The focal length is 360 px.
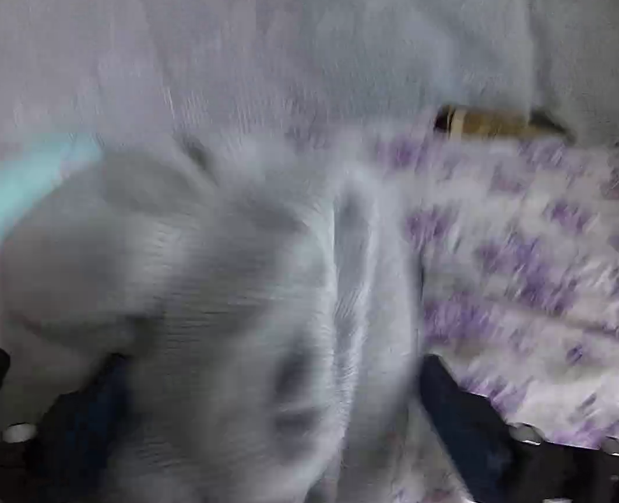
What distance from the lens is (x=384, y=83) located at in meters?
0.334

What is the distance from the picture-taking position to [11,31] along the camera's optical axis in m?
0.363

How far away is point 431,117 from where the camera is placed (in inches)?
13.39

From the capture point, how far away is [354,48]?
12.74 inches

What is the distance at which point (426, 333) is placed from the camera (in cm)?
23.0

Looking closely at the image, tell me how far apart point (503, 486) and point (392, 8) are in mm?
377

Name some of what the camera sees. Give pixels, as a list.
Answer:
- flowered bed (595,300)

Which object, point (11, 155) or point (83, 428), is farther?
point (11, 155)

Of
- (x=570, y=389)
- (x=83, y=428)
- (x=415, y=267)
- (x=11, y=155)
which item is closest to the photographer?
(x=83, y=428)

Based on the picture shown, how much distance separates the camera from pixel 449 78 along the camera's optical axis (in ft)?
1.037

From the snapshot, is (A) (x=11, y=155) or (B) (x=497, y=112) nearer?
(B) (x=497, y=112)

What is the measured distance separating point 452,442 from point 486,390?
0.123m

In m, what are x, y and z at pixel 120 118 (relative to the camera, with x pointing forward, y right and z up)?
(0.438, -0.263, 0.191)

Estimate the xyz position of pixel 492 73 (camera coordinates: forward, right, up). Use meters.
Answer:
(0.302, 0.191, 0.180)

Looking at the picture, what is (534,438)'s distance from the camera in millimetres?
67

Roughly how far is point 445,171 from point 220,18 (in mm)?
295

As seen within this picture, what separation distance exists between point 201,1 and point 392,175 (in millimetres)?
298

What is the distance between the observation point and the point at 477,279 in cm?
25.1
